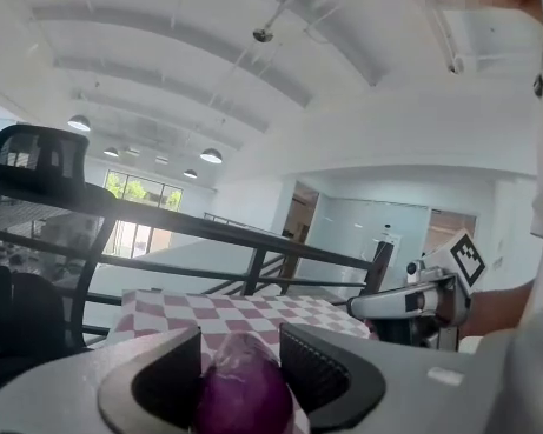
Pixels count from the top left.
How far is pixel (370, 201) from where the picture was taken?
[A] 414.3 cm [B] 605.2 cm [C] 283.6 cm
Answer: A
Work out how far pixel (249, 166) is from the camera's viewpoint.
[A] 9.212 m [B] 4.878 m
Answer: B
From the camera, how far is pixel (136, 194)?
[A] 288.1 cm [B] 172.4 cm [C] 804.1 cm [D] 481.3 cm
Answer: D
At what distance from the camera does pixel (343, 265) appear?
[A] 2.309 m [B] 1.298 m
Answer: B
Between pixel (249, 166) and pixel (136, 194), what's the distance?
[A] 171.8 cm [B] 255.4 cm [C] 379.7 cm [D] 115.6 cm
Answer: C
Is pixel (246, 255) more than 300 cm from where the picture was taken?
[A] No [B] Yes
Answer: A
